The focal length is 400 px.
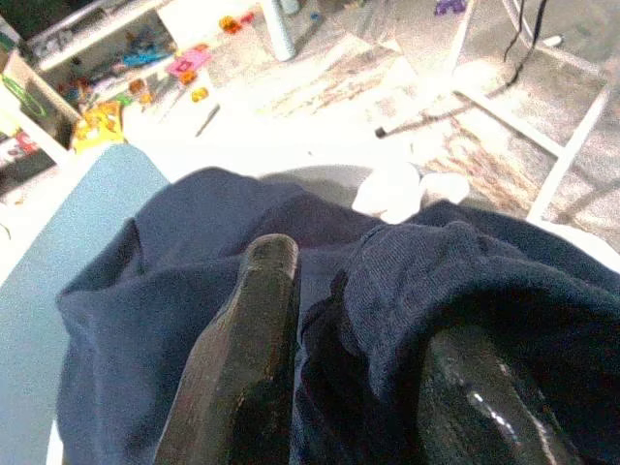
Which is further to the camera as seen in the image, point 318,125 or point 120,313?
point 318,125

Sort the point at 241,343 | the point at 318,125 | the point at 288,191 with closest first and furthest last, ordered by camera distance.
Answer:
the point at 241,343
the point at 288,191
the point at 318,125

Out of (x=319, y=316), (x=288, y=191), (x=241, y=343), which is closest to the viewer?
(x=241, y=343)

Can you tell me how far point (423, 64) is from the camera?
1.274 m

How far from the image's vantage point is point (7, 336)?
0.932 feet

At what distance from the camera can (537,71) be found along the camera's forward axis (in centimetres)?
109.1

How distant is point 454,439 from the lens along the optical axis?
0.056 meters

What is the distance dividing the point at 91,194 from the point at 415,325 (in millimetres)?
367

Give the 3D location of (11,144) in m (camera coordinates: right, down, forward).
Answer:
(-1.234, -0.357, 1.594)

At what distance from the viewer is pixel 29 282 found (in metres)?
0.302

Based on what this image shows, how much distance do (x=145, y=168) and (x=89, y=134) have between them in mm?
1491

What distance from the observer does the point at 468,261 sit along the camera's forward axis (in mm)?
64

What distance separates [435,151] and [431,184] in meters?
0.859

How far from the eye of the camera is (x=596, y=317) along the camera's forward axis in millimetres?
63

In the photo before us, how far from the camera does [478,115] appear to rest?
41.98 inches

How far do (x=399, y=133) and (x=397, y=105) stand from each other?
5.11 inches

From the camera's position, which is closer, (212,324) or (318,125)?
(212,324)

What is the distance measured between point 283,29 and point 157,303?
158.1 centimetres

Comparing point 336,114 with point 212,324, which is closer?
point 212,324

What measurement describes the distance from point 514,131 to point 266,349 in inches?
43.76

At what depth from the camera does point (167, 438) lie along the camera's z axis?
55 mm

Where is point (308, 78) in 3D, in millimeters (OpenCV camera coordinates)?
(-9, -572, 1453)

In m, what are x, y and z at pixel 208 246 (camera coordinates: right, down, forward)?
(-0.057, 0.008, 0.217)
